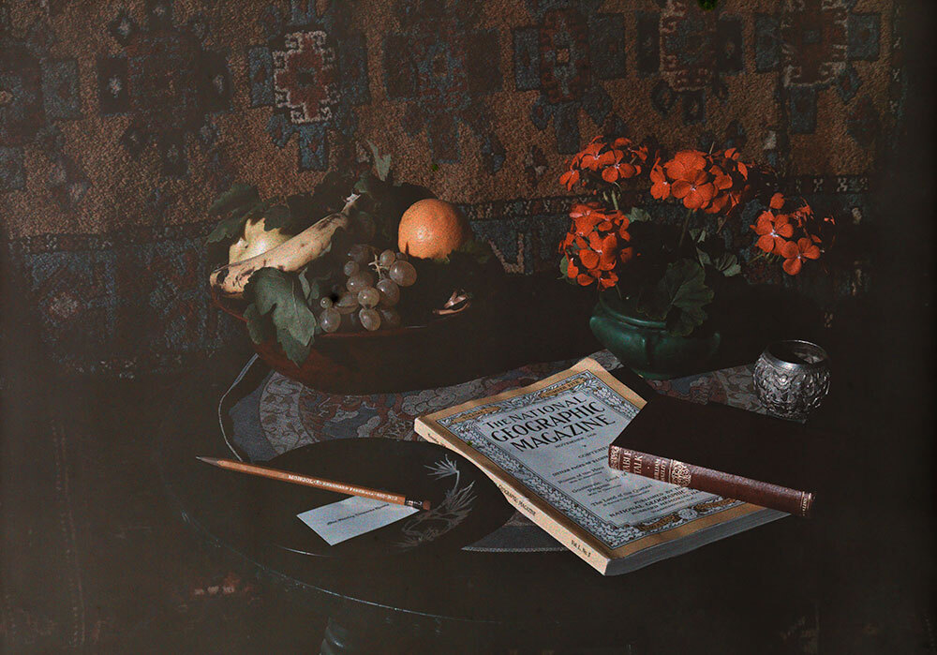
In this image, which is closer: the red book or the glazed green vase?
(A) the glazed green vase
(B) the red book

(B)

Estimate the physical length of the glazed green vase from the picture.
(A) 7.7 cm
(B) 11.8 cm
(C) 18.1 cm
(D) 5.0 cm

(B)

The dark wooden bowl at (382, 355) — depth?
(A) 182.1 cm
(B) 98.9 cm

(B)

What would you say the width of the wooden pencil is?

0.7 cm.

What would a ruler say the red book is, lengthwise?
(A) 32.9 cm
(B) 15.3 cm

(B)

